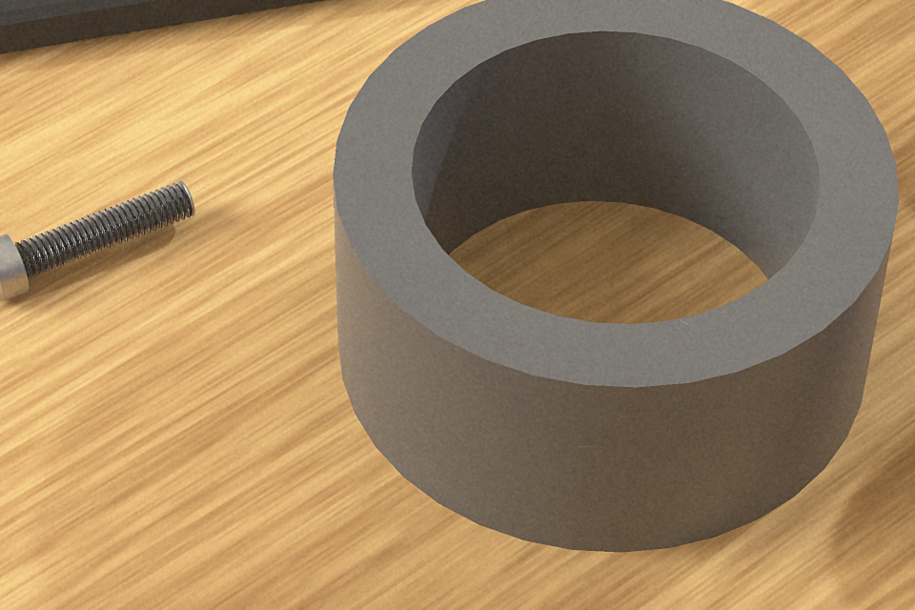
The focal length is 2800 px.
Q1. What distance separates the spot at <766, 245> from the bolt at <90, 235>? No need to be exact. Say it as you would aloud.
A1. Fourteen centimetres

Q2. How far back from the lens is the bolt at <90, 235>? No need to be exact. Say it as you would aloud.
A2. Fifty-six centimetres

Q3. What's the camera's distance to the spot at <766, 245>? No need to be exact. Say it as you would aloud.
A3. Fifty-six centimetres

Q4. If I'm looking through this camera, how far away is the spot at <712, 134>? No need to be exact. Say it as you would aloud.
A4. Fifty-six centimetres

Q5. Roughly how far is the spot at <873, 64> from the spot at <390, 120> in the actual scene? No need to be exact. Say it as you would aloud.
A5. Thirteen centimetres

